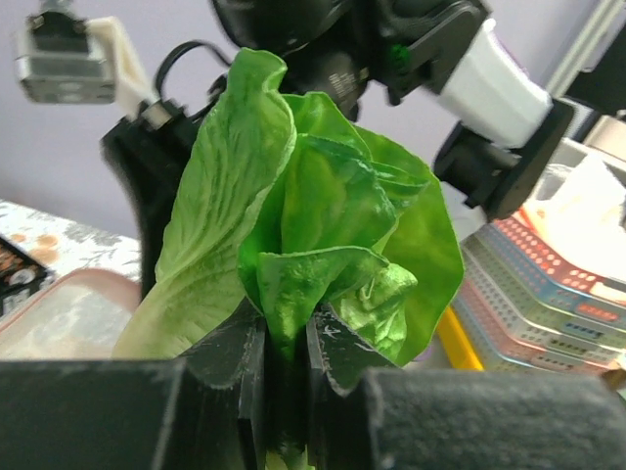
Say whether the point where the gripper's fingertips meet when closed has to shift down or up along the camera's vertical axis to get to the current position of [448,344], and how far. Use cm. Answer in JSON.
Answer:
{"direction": "down", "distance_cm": 18.0}

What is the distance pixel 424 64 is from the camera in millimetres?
246

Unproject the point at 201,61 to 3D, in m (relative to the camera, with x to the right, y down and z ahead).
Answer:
(-0.172, -0.266, 0.636)

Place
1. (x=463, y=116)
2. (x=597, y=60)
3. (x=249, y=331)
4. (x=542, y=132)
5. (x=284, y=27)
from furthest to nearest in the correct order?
(x=597, y=60) → (x=542, y=132) → (x=463, y=116) → (x=284, y=27) → (x=249, y=331)

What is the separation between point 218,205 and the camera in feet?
0.422

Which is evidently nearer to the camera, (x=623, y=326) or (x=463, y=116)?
(x=463, y=116)

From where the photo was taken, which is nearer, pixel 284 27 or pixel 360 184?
pixel 360 184

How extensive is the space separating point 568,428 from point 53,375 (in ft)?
0.130

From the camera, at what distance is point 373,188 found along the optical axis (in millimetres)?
116

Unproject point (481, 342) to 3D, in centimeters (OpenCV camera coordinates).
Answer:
(28.5, 18.2, 72.2)

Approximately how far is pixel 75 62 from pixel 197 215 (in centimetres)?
10.9

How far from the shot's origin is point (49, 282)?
51.8 centimetres

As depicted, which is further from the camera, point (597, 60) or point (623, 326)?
point (597, 60)

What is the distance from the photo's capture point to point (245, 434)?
68 millimetres

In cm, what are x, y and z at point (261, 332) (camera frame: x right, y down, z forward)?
(-1.2, 2.3, 9.8)

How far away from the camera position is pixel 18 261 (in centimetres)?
51.4

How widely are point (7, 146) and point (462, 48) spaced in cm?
72.3

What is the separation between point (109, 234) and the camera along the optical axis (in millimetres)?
704

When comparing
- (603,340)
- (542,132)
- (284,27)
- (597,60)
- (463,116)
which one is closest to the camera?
(284,27)

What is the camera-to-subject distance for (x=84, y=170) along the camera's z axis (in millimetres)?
700

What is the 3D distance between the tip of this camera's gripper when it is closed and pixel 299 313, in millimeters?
45

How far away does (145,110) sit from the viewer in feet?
0.642

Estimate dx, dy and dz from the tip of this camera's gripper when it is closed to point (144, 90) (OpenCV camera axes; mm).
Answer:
(-73, -91, 52)

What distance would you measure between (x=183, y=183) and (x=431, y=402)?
0.127 m

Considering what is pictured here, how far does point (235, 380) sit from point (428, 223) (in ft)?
0.395

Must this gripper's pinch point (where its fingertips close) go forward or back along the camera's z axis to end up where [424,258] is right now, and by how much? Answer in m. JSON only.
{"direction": "forward", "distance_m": 0.019}

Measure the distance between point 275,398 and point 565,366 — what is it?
0.761m
